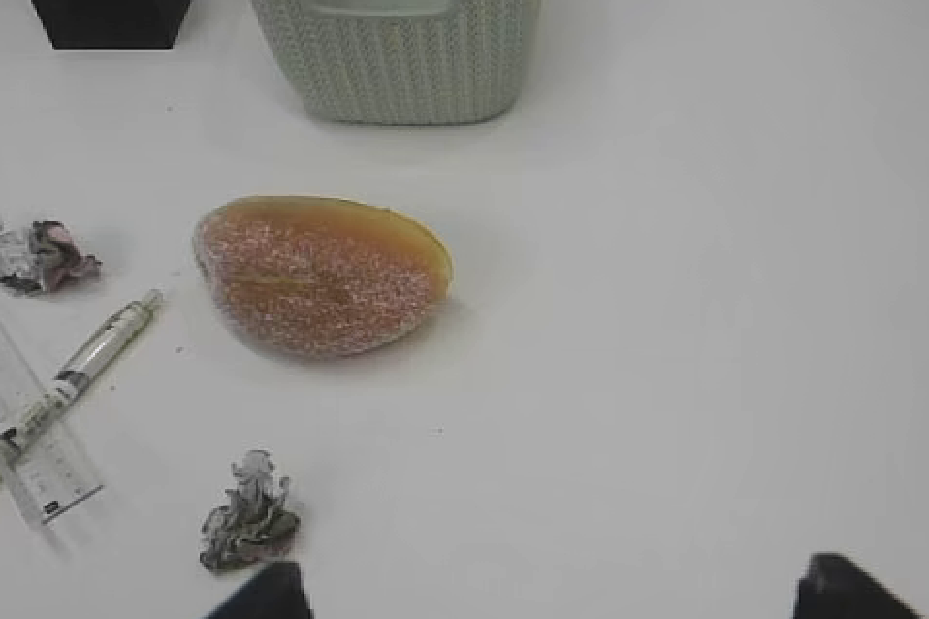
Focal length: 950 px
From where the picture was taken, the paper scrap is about 14.1 inches away.
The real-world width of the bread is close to 2.8 inches.
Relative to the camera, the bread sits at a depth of 15.4 inches.
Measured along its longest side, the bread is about 4.1 inches.
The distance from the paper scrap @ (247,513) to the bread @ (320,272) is 4.0 inches.
